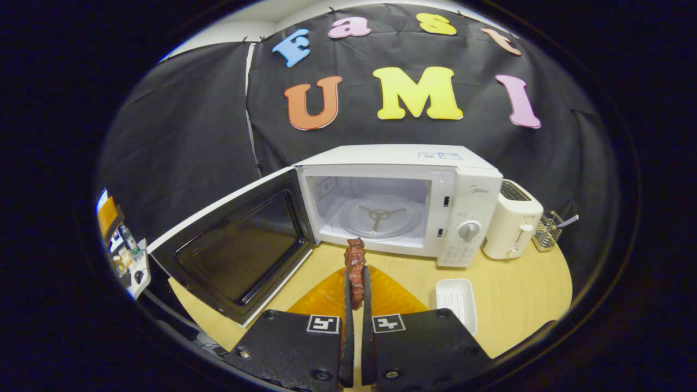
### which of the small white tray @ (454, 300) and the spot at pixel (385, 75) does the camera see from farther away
the spot at pixel (385, 75)

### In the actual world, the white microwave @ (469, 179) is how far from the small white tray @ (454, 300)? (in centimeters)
approx. 25.1 cm

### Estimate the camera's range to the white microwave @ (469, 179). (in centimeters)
approx. 22.8 cm

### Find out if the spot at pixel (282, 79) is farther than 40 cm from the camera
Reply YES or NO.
YES

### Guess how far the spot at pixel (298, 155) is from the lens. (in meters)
approx. 0.875 m

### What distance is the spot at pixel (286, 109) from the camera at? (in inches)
approx. 30.3 in

